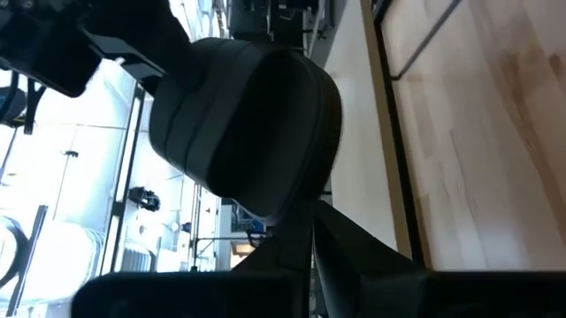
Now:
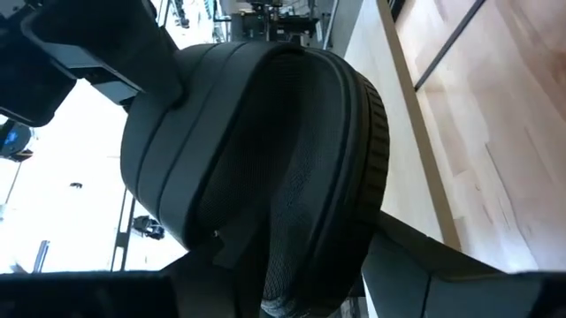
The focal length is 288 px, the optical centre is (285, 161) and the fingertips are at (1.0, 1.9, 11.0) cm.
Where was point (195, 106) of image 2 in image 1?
[209, 91]
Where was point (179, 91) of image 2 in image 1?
[198, 78]
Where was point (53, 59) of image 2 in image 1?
[93, 45]
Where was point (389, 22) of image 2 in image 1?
[369, 22]
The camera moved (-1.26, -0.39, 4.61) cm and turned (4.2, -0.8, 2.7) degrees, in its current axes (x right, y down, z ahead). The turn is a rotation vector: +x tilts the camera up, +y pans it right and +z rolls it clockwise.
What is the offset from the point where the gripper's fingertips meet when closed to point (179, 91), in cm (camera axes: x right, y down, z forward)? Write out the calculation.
Same point in image 1: (198, 78)
Lens distortion: too large to triangulate
Depth ≈ 14.0 cm
Right of the camera = (x − centre x) × depth ÷ focal length = (179 − 285) × 14.0 ÷ 288 = -5.2 cm
Down from the camera = (y − centre y) × depth ÷ focal length = (91 − 161) × 14.0 ÷ 288 = -3.4 cm
Offset = (right, down, depth) − fingertips = (-5.2, -3.4, 14.0) − (1.0, 1.9, 11.0) = (-6.2, -5.3, 3.0) cm
Between the fingers? no
